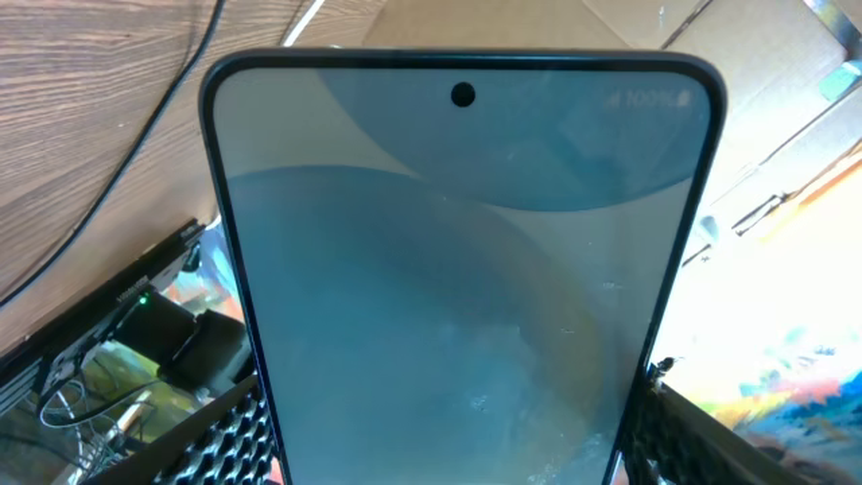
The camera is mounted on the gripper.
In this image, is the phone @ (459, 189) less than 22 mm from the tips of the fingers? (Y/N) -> N
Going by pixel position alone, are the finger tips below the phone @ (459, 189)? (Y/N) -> Y
